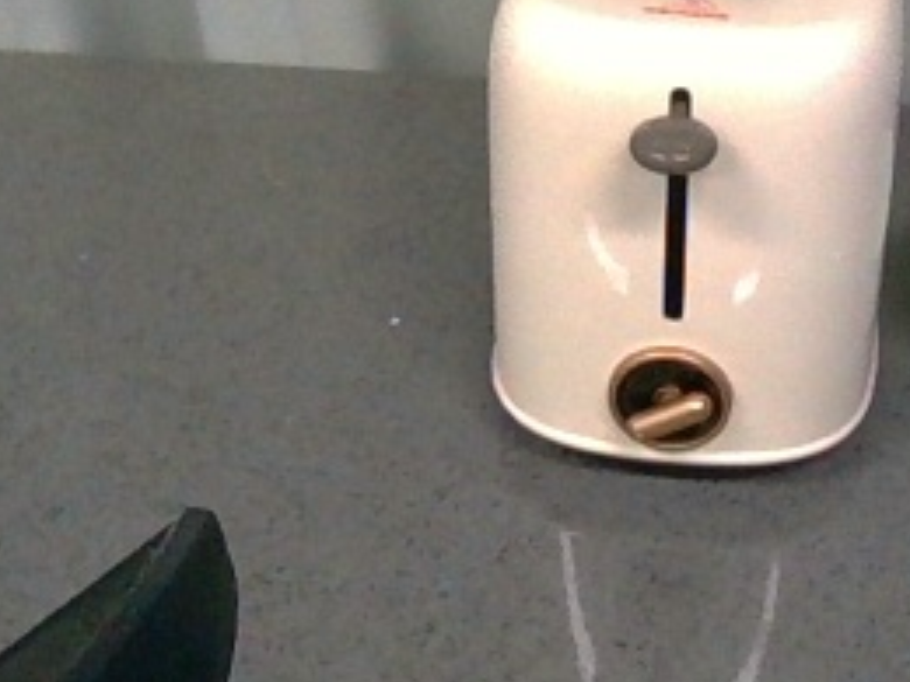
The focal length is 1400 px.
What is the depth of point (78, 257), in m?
0.596
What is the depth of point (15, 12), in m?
0.764
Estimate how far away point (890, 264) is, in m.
0.606
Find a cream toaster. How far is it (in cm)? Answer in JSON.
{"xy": [691, 124], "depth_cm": 38.2}
